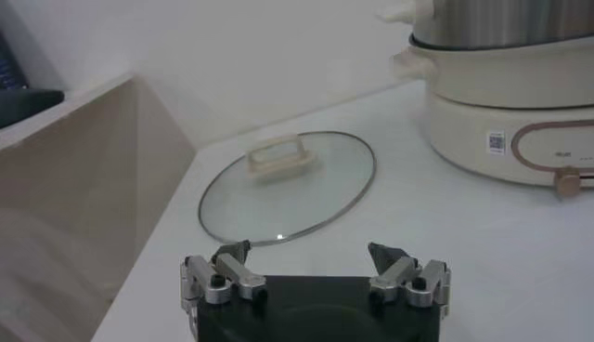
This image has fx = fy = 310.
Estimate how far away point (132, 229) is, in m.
0.839
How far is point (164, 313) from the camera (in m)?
0.321
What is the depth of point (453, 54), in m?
0.285
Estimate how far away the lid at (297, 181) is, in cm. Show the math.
Physical size: about 27.2 cm
Edge pixels: (202, 225), (370, 149)
Apparent size = sqrt((370 - 202)^2 + (225 - 149)^2) = 184 px
Distance from the camera = focal length * physical size / apparent size = 310 * 27.2 / 184 = 45.8 cm
